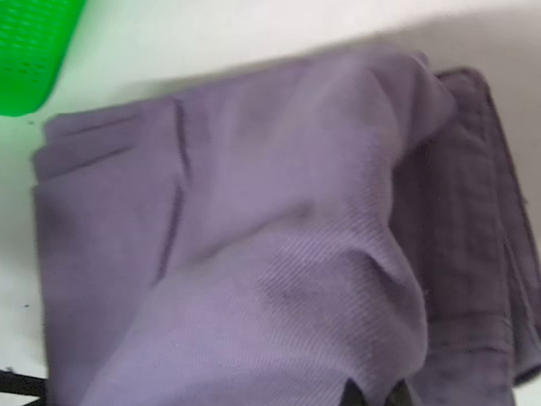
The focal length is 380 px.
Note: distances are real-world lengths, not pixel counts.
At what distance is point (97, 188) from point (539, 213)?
275 mm

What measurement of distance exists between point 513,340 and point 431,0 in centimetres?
20.1

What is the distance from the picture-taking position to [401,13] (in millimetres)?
244

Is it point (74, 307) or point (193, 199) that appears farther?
point (74, 307)

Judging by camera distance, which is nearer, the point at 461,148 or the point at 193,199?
the point at 461,148

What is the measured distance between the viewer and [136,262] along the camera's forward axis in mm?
279

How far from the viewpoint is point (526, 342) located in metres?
0.162

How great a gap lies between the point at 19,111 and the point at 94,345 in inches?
10.41

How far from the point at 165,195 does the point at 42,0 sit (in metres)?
0.271

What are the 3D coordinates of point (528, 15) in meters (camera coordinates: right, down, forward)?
(0.152, -0.105, 0.194)

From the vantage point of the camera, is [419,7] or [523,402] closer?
[523,402]

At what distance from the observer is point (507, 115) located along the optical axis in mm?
193

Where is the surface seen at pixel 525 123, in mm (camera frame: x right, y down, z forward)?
(142, -41, 186)

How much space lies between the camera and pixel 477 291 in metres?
0.173

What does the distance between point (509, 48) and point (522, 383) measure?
17.4 cm

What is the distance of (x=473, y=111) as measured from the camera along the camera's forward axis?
182 millimetres

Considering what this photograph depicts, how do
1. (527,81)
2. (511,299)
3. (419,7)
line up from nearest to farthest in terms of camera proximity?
(511,299) < (527,81) < (419,7)

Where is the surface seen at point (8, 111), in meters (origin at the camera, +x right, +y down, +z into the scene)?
(-0.240, -0.084, 0.445)

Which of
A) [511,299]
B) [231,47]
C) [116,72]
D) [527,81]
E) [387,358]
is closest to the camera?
[387,358]

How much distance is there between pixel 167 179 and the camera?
27.0 cm

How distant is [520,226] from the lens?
0.176 meters

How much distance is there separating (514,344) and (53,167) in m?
0.306

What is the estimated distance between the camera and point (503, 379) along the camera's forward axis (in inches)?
6.32
